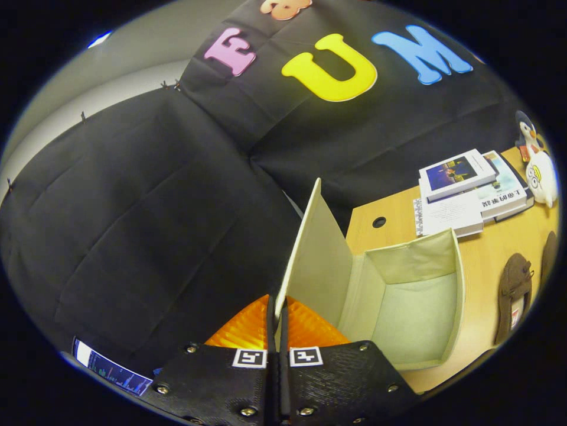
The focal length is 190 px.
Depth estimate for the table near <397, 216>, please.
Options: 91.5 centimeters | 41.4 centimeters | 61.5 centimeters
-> 61.5 centimeters
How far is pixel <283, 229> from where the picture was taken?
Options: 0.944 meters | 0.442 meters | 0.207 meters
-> 0.944 meters
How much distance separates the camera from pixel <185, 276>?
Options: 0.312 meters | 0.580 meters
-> 0.580 meters
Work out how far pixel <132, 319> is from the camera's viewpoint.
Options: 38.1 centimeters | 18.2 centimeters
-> 38.1 centimeters
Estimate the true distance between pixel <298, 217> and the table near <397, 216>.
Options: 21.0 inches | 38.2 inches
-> 21.0 inches
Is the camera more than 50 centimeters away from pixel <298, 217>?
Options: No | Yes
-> Yes
